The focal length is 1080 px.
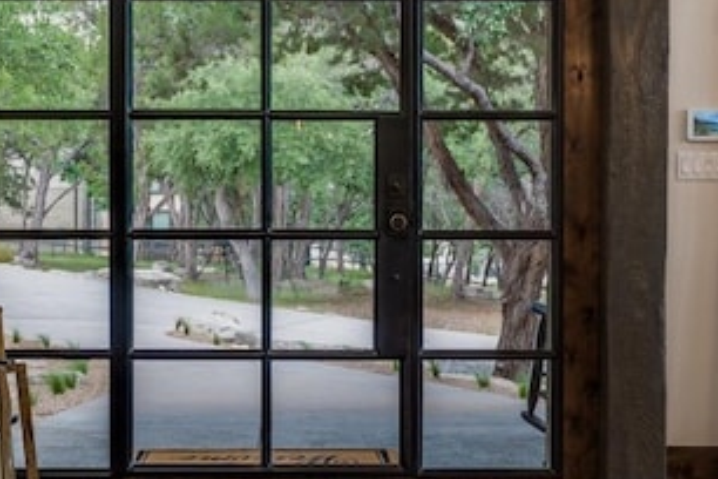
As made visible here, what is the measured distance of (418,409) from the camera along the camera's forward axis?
411 cm

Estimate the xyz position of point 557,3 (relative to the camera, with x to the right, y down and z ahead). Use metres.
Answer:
(0.75, -0.89, 4.07)

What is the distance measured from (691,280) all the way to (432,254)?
0.97 m

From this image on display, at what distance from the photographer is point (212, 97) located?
404cm

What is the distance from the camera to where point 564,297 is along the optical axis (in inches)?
162

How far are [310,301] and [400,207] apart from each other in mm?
492

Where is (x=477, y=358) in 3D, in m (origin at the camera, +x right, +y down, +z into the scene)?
(0.45, 0.45, 4.14)

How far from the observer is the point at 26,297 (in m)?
4.04

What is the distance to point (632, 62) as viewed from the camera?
397 cm

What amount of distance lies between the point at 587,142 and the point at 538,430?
1117 mm

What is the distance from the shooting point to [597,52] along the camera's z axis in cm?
406

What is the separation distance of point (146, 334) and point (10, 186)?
76 centimetres

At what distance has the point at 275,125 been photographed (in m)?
4.06

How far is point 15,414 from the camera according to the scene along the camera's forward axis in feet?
13.4

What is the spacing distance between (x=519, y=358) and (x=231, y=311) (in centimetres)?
111

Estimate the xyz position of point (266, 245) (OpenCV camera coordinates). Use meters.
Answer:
(-0.35, 0.02, 4.06)

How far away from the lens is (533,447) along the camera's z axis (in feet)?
13.8

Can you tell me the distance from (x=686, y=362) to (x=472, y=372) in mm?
798
